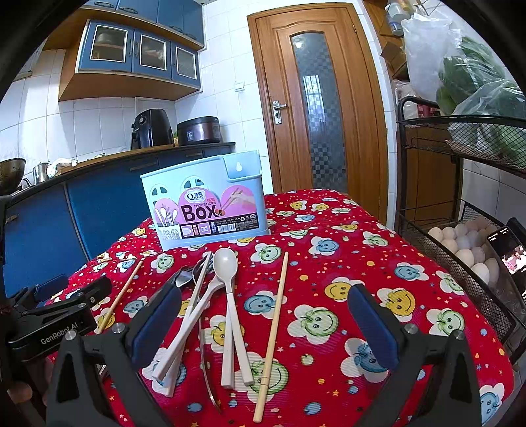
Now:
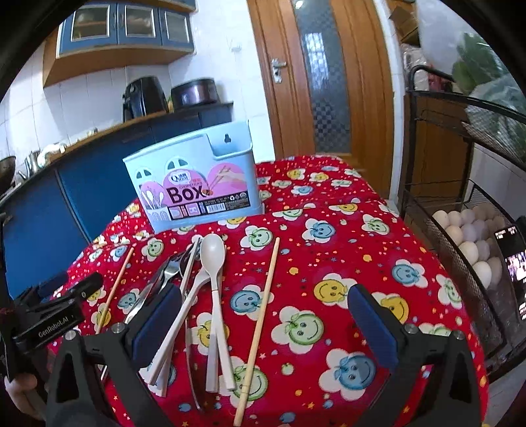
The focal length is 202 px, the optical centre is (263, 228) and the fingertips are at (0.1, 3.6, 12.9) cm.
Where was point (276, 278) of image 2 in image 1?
[288, 284]
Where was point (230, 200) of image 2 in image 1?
[240, 221]
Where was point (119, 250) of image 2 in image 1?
[126, 263]
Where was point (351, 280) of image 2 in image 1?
[358, 280]
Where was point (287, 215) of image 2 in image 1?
[293, 234]
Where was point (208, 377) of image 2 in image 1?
[224, 372]
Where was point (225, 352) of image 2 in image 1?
[242, 347]
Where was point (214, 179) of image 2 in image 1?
[227, 200]
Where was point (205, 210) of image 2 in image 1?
[216, 229]
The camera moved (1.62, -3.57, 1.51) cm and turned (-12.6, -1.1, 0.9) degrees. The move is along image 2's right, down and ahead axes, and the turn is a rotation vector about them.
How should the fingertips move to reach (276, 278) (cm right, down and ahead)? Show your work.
In image 1: (288, 284)
Lens distortion: small
Without the rotation = (288, 284) rotated by (12.6, 1.1, -0.9) degrees = (292, 238)
Parallax in y = 238 - 278 = -40 px
Pixels from centre = 238 - 228 = 10 px
Depth = (focal length * move down - pixels from centre * move ahead) / parallax = (202 * (-3.57) - 10 * 1.51) / (-40) = (-721.14 - 15.1) / (-40) = -736.24 / (-40) = 18.4 cm
Right of the camera = (x - centre x) * depth / focal length = (276 - 263) * 18.4 / 202 = 1.2 cm
Down from the camera = (y - centre y) * depth / focal length = (278 - 228) * 18.4 / 202 = 4.6 cm
From the fingertips = (right, down, depth) - fingertips = (1.2, 4.6, 18.4) - (0.1, 3.6, 12.9) = (1.1, 1.0, 5.5) cm
Would the fingertips close on that exact spot? no
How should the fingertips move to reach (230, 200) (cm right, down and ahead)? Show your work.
In image 1: (240, 221)
Lens distortion: small
Without the rotation = (240, 221) rotated by (12.6, 1.1, -0.9) degrees = (243, 176)
Parallax in y = 176 - 200 = -24 px
Pixels from centre = 176 - 228 = -52 px
Depth = (focal length * move down - pixels from centre * move ahead) / parallax = (202 * (-3.57) - (-52) * 1.51) / (-24) = (-721.14 - (-78.52)) / (-24) = -642.62 / (-24) = 26.8 cm
Right of the camera = (x - centre x) * depth / focal length = (230 - 263) * 26.8 / 202 = -4.4 cm
Down from the camera = (y - centre y) * depth / focal length = (200 - 228) * 26.8 / 202 = -3.7 cm
From the fingertips = (right, down, depth) - fingertips = (-4.4, -3.7, 26.8) - (0.1, 3.6, 12.9) = (-4.5, -7.3, 13.9) cm
Would the fingertips close on that exact spot? no
